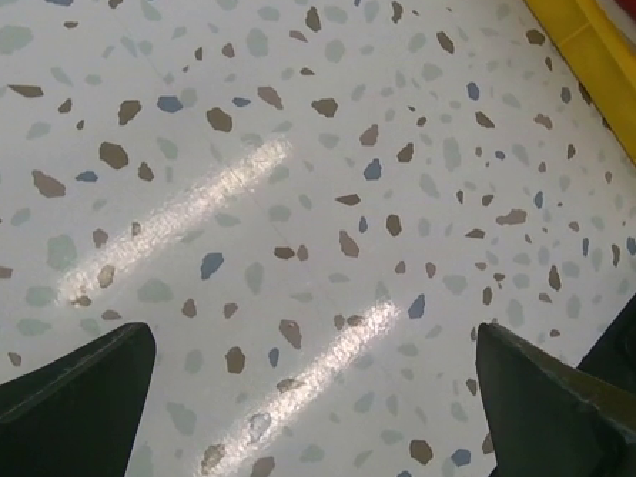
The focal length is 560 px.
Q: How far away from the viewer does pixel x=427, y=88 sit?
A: around 433 millimetres
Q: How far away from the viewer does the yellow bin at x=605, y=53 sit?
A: around 448 millimetres
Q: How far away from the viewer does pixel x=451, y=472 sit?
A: around 374 millimetres
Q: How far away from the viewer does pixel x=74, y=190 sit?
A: around 331 millimetres
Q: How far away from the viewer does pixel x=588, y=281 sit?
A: around 449 millimetres
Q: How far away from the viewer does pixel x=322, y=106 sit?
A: around 399 millimetres
